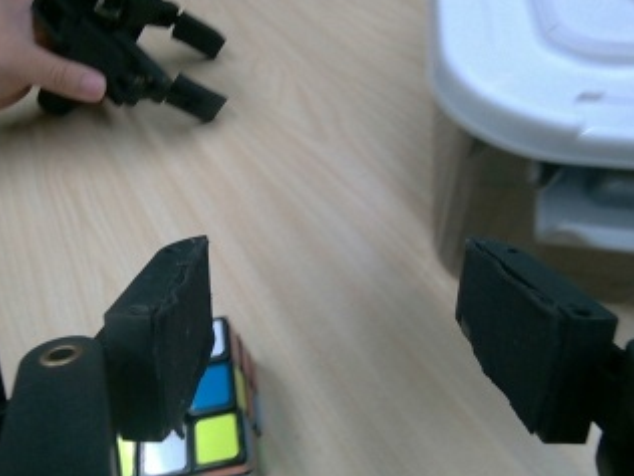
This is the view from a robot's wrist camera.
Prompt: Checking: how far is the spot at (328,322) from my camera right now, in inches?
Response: Around 9.3 in.

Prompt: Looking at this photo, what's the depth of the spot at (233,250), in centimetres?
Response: Around 26.4 cm.

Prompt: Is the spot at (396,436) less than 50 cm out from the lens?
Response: Yes.

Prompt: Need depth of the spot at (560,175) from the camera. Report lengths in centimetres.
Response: Around 15.2 cm.

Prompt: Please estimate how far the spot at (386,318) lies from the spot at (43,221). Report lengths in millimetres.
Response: Around 232 mm.

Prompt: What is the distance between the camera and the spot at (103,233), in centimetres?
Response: Around 27.5 cm.

